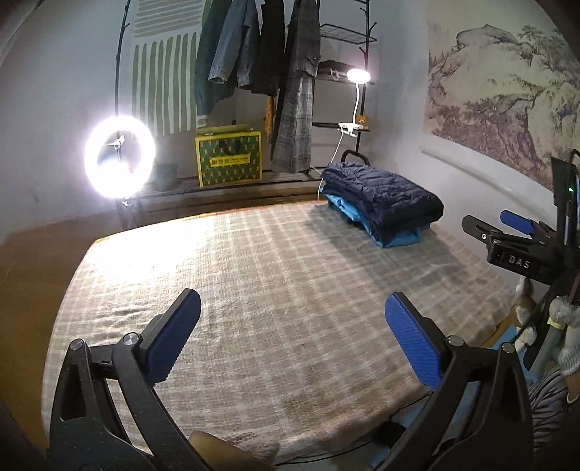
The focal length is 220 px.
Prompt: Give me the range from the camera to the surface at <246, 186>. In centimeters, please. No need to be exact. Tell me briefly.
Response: The surface at <246, 186> appears at a camera distance of 122cm.

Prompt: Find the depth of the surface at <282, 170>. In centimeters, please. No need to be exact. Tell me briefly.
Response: The z-distance from the camera to the surface at <282, 170> is 109cm.

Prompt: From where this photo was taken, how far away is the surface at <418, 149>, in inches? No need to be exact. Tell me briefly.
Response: From the lens, the surface at <418, 149> is about 51in away.

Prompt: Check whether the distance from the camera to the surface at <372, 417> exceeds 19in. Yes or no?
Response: no

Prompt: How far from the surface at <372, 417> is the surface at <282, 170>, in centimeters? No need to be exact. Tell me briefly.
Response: The distance separating the surface at <282, 170> and the surface at <372, 417> is roughly 105cm.

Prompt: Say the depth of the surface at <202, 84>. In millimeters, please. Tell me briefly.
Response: From where the picture was taken, the surface at <202, 84> is about 728mm away.

